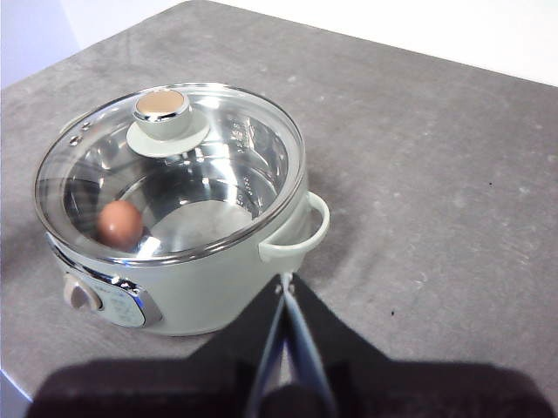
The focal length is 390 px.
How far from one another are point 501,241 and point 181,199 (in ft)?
1.232

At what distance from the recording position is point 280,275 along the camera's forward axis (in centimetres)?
12.8

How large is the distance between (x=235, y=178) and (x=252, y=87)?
0.284m

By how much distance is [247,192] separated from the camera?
0.470 metres

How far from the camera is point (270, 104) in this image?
1.328 ft

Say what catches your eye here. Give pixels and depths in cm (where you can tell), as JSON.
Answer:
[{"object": "glass lid", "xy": [174, 166]}, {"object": "egg", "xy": [120, 223], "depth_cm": 37.8}, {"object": "side handle", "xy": [301, 231], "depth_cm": 35.0}]

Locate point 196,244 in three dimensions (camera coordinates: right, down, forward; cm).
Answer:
(-10.0, 4.1, 43.9)

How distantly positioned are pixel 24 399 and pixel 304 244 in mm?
291

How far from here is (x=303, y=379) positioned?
97mm

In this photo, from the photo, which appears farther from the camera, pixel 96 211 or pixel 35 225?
pixel 35 225

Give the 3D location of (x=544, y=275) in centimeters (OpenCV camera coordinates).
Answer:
(27.3, 7.2, 41.7)

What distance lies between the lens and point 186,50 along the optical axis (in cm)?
79.1

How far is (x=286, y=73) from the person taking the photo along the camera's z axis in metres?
0.717

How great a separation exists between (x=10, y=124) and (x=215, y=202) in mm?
414

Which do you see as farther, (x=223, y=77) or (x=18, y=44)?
(x=18, y=44)

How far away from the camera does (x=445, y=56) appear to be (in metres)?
0.733

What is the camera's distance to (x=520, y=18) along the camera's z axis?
2.051ft

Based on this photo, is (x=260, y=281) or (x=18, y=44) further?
(x=18, y=44)
